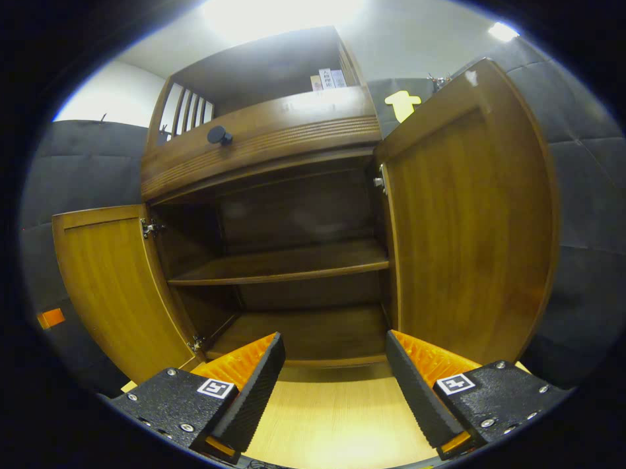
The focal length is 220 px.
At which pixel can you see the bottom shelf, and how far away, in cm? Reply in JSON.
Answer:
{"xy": [306, 331], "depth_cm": 59.8}

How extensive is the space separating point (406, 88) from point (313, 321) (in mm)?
1392

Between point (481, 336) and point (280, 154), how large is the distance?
38.6cm

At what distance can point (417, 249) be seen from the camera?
24.0cm

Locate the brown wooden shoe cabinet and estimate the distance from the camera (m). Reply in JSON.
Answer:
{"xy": [279, 150], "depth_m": 0.335}

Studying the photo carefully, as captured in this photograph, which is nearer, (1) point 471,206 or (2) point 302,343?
(1) point 471,206

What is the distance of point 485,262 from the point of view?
0.111m

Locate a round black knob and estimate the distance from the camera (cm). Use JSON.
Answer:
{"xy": [219, 136], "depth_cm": 31.7}

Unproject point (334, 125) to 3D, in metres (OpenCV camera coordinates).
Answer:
(0.032, -0.211, 0.312)

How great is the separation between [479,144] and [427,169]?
83 mm

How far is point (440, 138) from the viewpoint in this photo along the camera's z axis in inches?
5.39

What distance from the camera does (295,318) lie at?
0.695m

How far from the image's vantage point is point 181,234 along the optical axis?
0.542 meters

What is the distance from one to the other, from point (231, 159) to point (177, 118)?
1.575 feet

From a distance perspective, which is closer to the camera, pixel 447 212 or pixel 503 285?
pixel 503 285

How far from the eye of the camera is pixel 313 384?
443 millimetres

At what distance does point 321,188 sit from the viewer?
0.683 metres

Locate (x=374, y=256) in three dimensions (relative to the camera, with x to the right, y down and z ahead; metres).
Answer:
(0.124, 0.050, 0.412)

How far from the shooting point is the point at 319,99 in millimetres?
312

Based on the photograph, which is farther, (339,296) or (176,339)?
(339,296)
